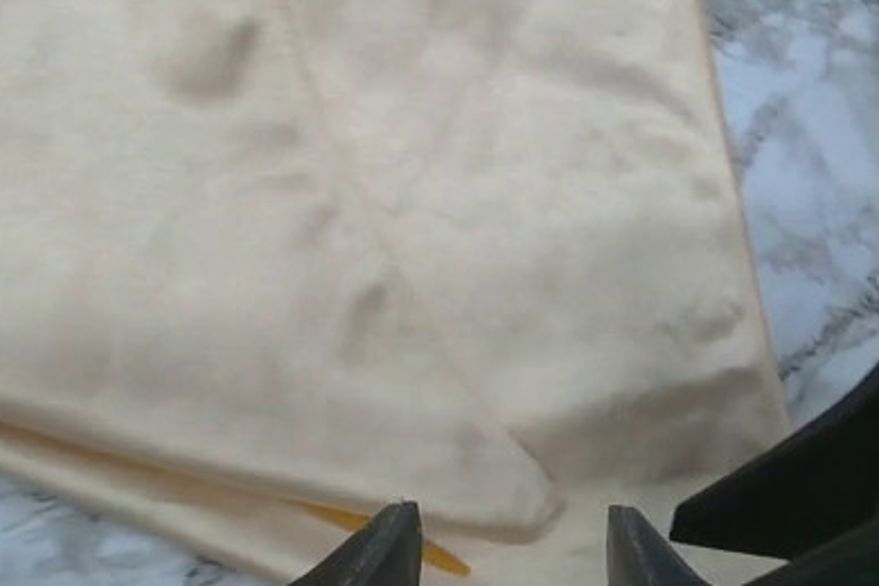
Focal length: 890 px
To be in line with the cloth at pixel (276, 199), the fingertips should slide 7 centimeters left.
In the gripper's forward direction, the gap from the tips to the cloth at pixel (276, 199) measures 13 centimeters.
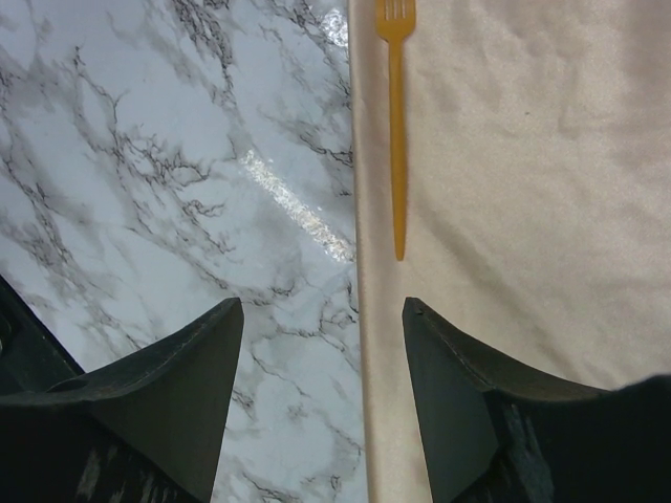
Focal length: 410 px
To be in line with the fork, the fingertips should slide 4 centimeters right.
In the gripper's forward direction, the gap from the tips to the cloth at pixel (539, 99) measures 13 centimeters.
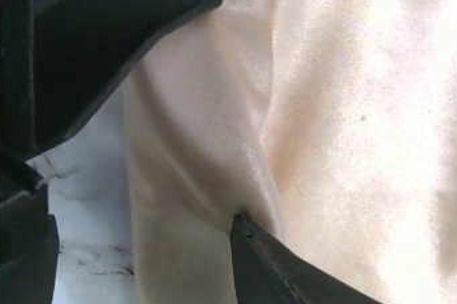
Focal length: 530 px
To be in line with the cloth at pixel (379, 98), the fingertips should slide 7 centimeters right.
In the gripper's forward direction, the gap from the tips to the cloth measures 4 centimeters.
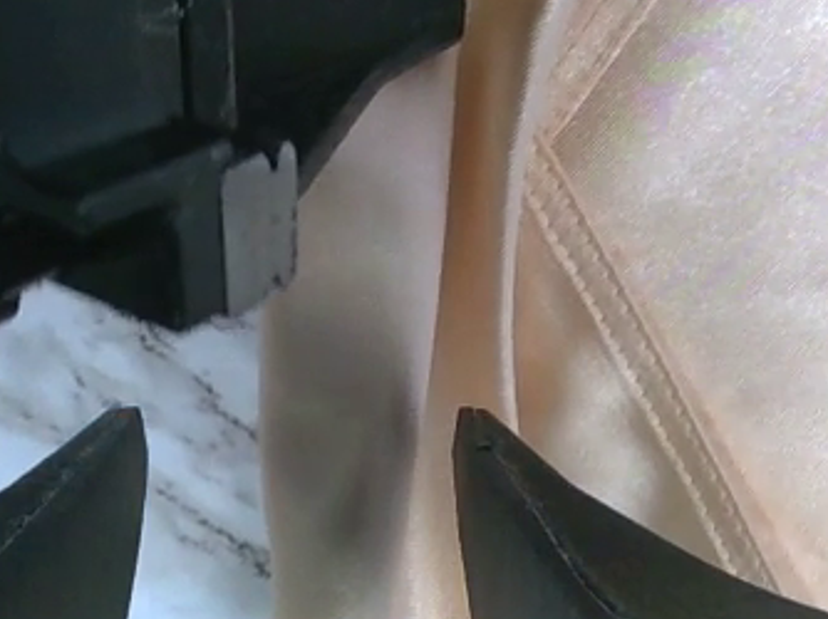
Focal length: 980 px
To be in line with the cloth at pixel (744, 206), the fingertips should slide 7 centimeters right.
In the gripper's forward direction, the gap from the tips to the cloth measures 3 centimeters.
